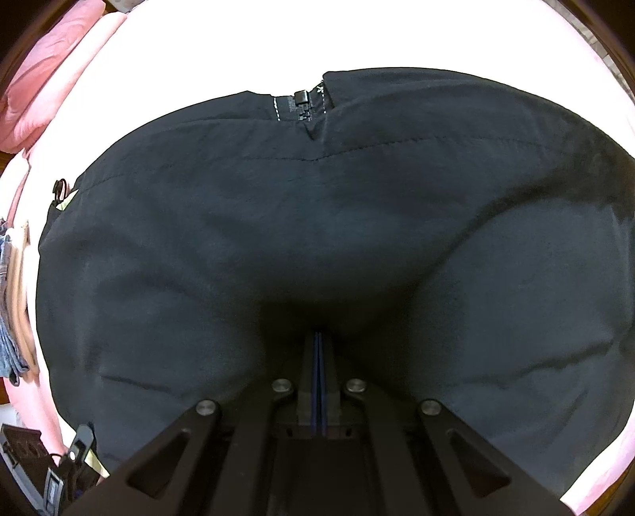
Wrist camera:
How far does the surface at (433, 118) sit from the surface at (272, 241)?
109 mm.
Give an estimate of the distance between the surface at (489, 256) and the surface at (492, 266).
5 mm.
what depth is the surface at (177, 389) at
102 mm.
